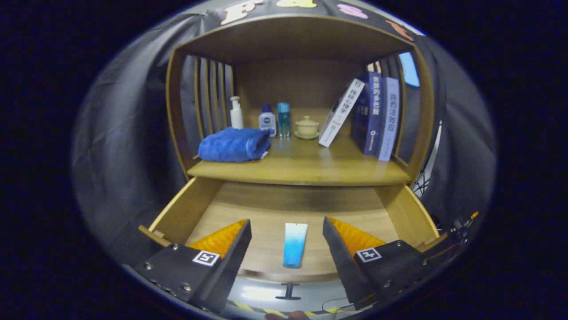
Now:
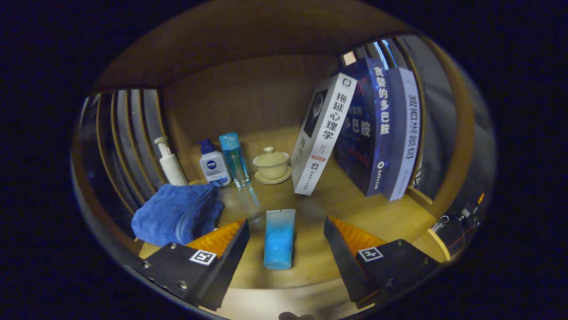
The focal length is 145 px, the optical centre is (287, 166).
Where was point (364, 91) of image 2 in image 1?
[367, 90]
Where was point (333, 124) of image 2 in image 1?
[347, 105]
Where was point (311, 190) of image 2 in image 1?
[329, 142]
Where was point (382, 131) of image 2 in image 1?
[374, 112]
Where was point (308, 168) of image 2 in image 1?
[329, 128]
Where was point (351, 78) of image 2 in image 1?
[361, 82]
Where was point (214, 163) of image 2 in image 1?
[268, 120]
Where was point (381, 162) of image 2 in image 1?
[373, 131]
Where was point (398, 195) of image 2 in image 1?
[384, 157]
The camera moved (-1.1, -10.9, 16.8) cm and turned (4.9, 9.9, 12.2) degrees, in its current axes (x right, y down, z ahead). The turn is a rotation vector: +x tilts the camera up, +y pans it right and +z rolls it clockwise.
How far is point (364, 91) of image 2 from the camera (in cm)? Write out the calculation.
Match in image 1: (367, 90)
Lens distortion: too large to triangulate
Depth by eye ≈ 17.1 cm
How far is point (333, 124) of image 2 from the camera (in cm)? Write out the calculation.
Match in image 1: (347, 105)
Lens distortion: too large to triangulate
Depth by eye ≈ 21.2 cm
